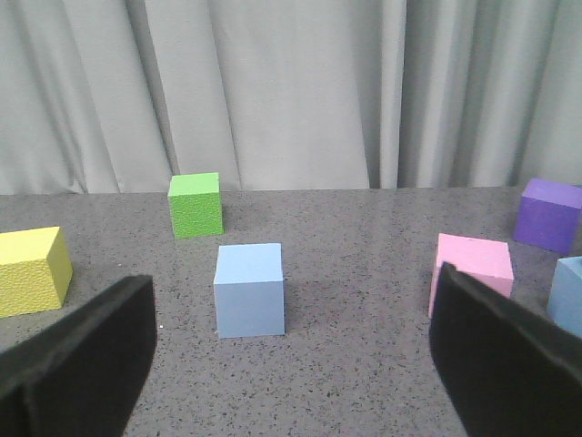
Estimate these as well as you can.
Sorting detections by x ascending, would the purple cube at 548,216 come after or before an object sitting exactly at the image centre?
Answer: after
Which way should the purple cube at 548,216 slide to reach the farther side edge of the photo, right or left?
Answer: left
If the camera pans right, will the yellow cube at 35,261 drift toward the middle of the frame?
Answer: no
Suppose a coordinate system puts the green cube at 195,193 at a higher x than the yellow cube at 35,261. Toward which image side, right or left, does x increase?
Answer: right
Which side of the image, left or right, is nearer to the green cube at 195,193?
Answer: left
